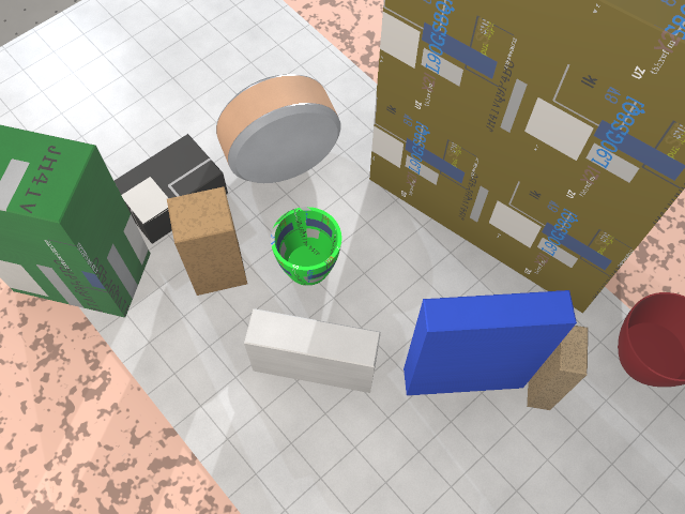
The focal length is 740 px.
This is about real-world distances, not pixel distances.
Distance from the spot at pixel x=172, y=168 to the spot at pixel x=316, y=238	0.115 m
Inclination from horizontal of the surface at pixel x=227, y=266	90 deg
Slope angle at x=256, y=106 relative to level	20 deg
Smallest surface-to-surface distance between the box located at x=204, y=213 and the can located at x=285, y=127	0.040 m
